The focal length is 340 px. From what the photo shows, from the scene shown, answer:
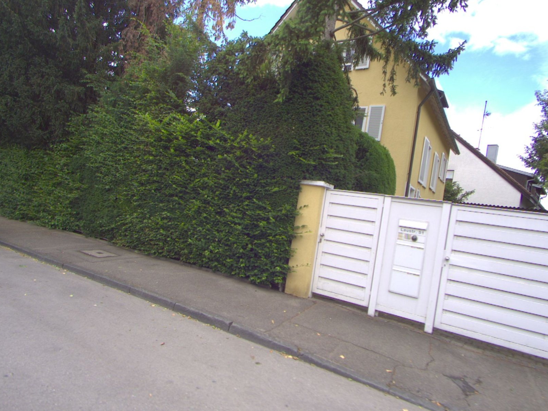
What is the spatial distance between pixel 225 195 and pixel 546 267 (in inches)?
204

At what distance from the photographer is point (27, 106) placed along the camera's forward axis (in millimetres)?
9674

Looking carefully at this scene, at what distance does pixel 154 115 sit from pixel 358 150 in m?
5.05

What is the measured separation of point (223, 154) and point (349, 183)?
104 inches

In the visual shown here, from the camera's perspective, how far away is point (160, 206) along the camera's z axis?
750cm

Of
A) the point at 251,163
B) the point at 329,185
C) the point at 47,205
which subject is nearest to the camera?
the point at 329,185

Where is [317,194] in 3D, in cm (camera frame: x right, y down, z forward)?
(76, -18, 601)

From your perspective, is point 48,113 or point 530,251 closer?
point 530,251

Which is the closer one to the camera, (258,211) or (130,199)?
(258,211)

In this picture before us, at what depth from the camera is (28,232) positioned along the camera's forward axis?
9139 millimetres

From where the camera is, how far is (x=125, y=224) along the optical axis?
8356mm

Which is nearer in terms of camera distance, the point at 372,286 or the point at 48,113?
the point at 372,286

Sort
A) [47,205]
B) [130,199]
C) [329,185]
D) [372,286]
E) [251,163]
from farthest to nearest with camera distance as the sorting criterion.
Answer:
1. [47,205]
2. [130,199]
3. [251,163]
4. [329,185]
5. [372,286]

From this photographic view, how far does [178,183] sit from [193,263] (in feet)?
5.60

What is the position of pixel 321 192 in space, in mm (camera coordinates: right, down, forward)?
(836, -209, 5949)

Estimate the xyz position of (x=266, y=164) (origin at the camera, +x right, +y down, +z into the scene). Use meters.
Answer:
(-0.14, -0.73, 6.25)

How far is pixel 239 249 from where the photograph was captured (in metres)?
6.54

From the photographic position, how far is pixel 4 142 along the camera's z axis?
11.4 m

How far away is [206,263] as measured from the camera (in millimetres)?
7084

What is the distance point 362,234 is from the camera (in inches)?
227

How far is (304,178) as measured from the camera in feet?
19.7

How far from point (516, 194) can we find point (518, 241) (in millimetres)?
24482

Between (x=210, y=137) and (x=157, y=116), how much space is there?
199cm
